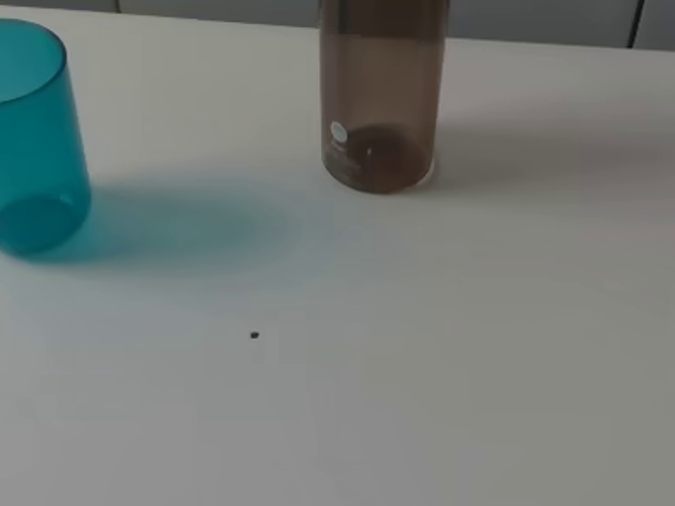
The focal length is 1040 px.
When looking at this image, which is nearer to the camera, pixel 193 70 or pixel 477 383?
pixel 477 383

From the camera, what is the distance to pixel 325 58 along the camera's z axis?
54.0cm

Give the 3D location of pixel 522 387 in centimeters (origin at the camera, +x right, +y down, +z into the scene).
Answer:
(8.6, 6.2, 47.9)

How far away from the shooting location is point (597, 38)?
0.870 m

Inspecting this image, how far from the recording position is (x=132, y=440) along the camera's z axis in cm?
45.4

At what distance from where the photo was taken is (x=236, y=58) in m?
0.666

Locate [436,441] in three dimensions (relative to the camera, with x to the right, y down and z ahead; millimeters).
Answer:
(44, 84, 455)

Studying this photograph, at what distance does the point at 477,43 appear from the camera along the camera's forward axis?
2.245ft

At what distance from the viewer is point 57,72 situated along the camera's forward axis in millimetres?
497

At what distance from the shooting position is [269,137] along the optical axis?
610 millimetres

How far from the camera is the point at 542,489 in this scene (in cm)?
43.9

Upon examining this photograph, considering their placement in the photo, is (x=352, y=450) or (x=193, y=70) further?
(x=193, y=70)

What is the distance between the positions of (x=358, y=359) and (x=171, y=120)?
213 mm

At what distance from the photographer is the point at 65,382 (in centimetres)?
47.7

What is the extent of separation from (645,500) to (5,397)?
0.932 ft

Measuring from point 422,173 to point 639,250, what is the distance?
0.124 metres

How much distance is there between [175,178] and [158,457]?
7.38 inches

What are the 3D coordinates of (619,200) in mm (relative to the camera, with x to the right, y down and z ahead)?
(156, -29, 577)

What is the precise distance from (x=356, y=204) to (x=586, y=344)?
0.487 ft

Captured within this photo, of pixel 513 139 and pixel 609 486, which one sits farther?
pixel 513 139

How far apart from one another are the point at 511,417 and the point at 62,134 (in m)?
0.253
